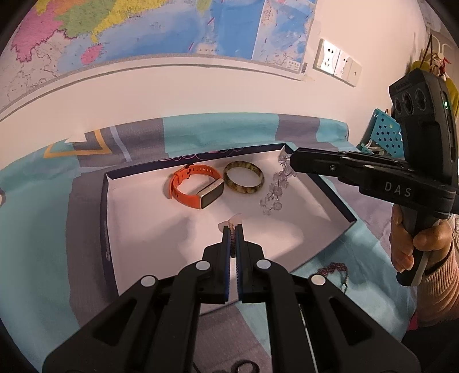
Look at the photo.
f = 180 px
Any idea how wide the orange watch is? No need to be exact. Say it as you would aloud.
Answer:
Three inches.
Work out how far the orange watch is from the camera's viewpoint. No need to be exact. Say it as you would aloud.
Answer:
Eight inches.
